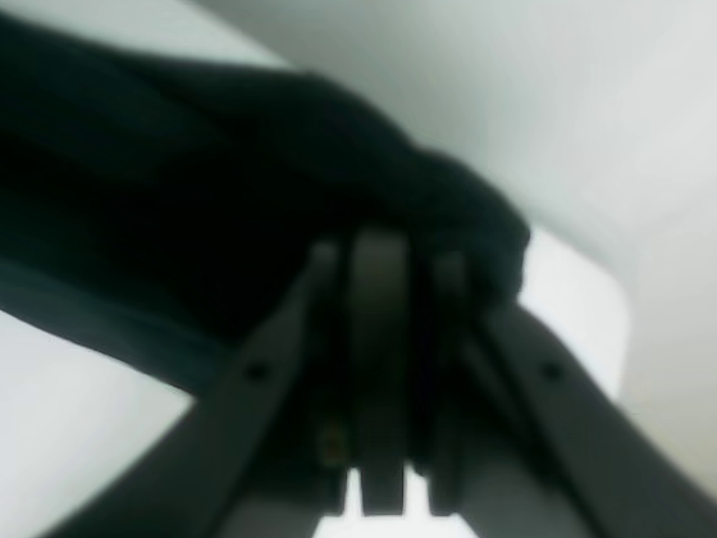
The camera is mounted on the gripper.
- Of pixel (629, 101) and pixel (206, 432), which lies nearer to the camera?
- Pixel (206, 432)
- Estimate how far pixel (629, 101) lies from pixel (206, 432) in the physical scene. [centimetres]
- Approx. 56.5 centimeters
- What distance separates pixel (576, 22) from the camera (centimetres)?
- Approx. 52.1 centimeters
- What distance is pixel (563, 270) from the camera at (centimetres)?
- Approx. 69.0 centimeters
- Any idea how far pixel (576, 22) is from pixel (667, 122) (centimetres)?
- Approx. 12.0 centimeters
- How far is pixel (667, 122) from where the picture was taken (centimetres)?
- Approx. 56.6 centimeters
- Could you tell me how far apart pixel (610, 496) and pixel (368, 424) really are (centimetres)?
- Approx. 4.3 centimeters
